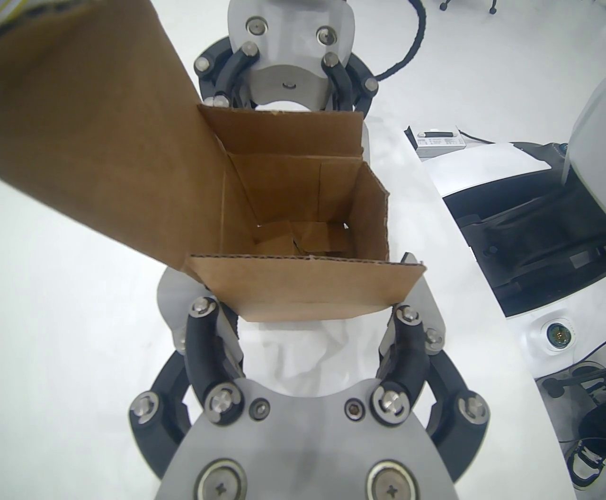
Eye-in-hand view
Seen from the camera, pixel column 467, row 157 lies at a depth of 60 centimeters.
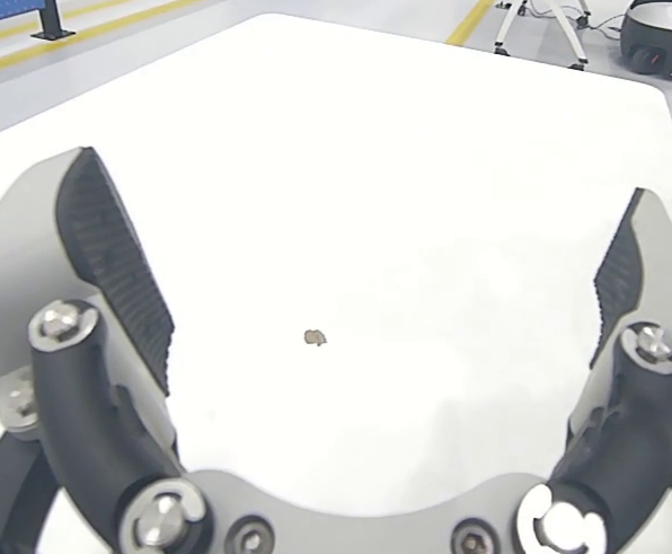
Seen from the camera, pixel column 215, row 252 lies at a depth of 37 centimeters.
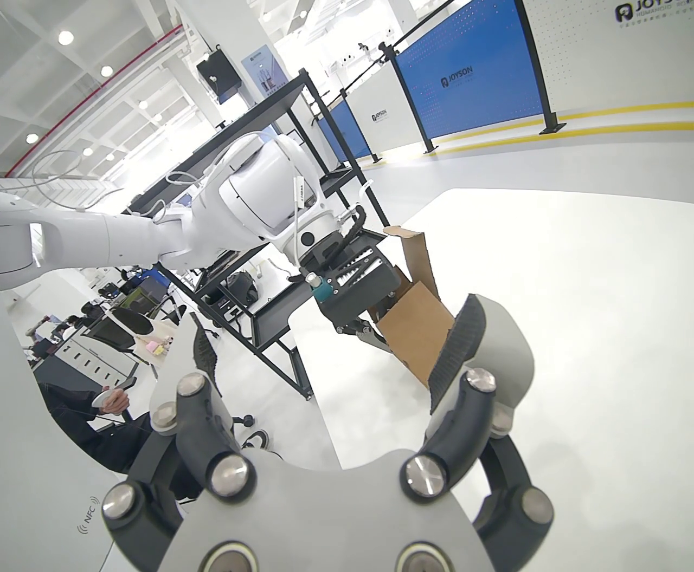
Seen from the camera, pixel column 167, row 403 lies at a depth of 8 centimeters.
